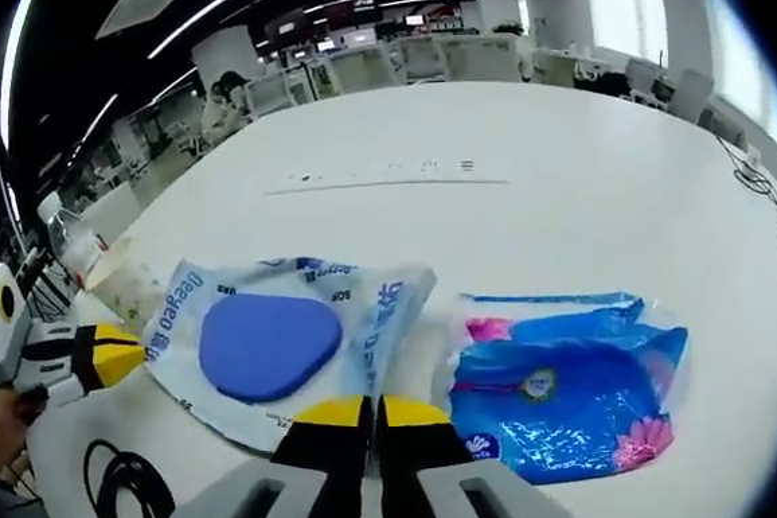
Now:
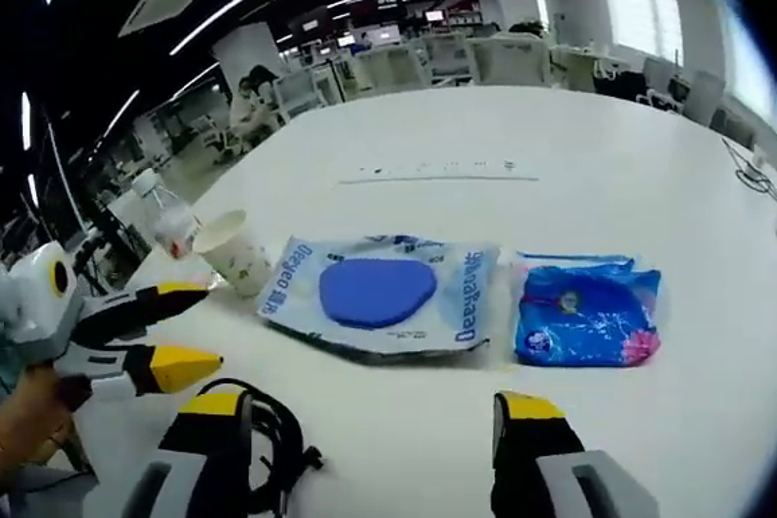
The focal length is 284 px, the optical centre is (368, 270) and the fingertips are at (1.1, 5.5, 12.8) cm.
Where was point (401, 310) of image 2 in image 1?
[290, 377]
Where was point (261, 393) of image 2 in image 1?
[134, 454]
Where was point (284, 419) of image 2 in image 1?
[156, 489]
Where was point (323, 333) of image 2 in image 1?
[193, 403]
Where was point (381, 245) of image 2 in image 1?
[278, 272]
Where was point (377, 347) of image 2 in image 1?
[251, 439]
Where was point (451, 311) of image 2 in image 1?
[354, 382]
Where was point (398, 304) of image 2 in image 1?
[287, 368]
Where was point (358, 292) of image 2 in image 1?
[242, 344]
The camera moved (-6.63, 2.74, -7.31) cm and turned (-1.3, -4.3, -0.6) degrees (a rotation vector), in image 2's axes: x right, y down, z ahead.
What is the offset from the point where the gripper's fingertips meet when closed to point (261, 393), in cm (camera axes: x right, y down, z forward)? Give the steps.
In image 1: (134, 454)
Lens distortion: too large to triangulate
Depth ~ 20.7 cm
Right of the camera ~ -8.8 cm
Down from the camera ~ 10.2 cm
From the fingertips = (right, down, depth) - fingertips = (-8.8, 10.2, 20.7) - (1.1, 5.5, 12.8) = (-9.9, 4.7, 7.9) cm
Between the fingers? no
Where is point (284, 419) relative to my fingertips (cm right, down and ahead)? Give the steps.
In image 1: (156, 489)
Lens distortion: too large to triangulate
Depth ~ 18.5 cm
Right of the camera ~ -6.3 cm
Down from the camera ~ 11.2 cm
From the fingertips = (right, down, depth) - fingertips = (-6.3, 11.2, 18.5) - (1.1, 5.5, 12.8) = (-7.4, 5.7, 5.7) cm
Between the fingers? no
